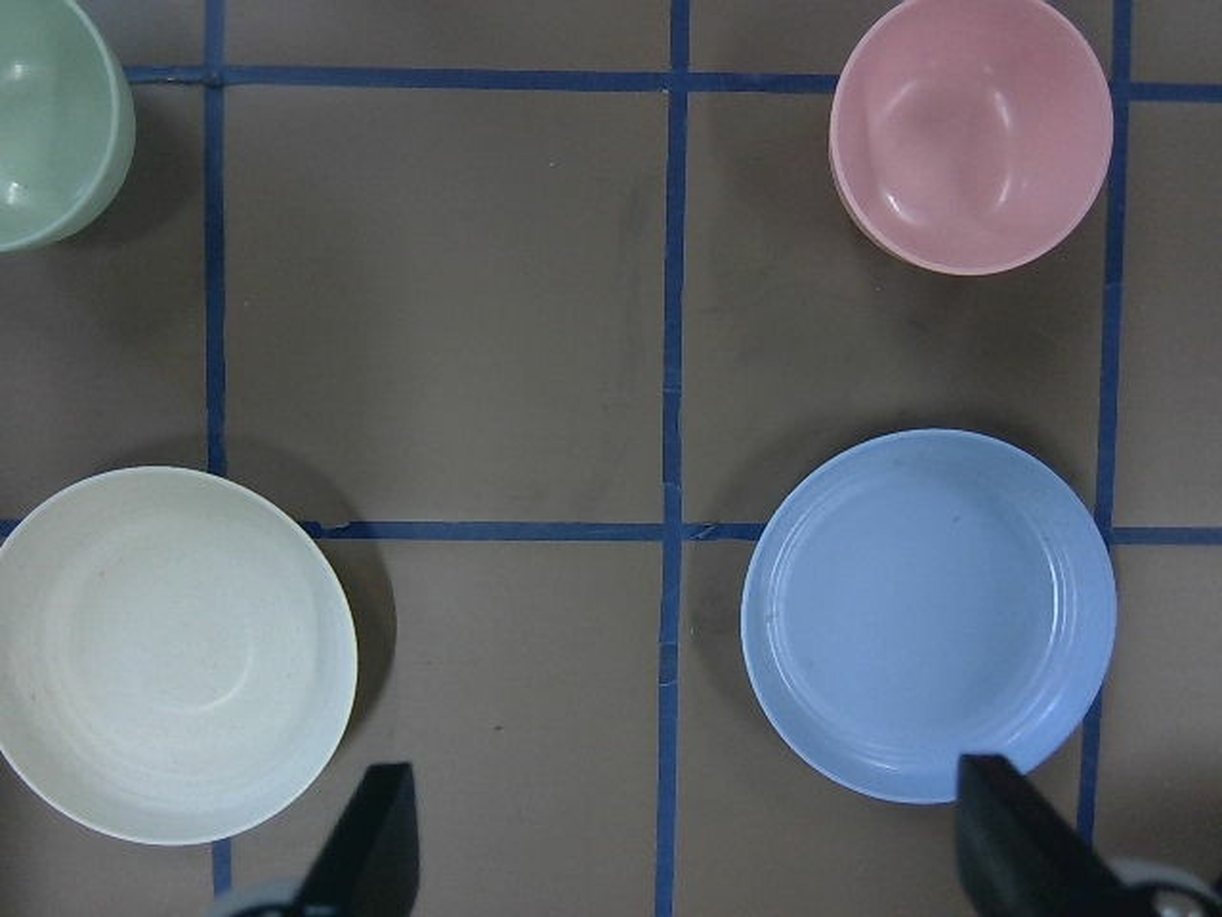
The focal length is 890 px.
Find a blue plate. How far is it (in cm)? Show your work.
Location: (928, 612)
Edge pixels: (750, 684), (1104, 544)
Apparent size = √((1104 - 750)² + (684 - 544)²) = 381 px
Physical size ≈ 19.9 cm
Depth = focal length × physical size / apparent size = 890 × 19.9 / 381 = 46.5 cm
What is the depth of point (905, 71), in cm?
45.2
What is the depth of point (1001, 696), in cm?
48.7
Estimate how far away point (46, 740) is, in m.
0.460
